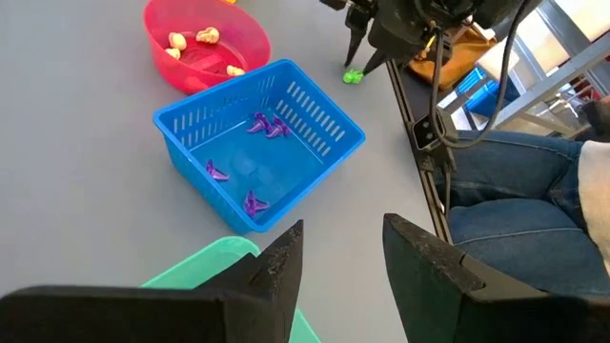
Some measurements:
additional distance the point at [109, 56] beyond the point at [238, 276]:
8.9 inches
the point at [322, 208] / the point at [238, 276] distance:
10.0 inches
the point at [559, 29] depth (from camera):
78.8 inches
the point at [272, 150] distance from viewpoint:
12.5 inches
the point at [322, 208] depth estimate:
12.3 inches
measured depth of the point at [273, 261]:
2.7 inches
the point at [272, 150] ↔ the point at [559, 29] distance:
100.8 inches
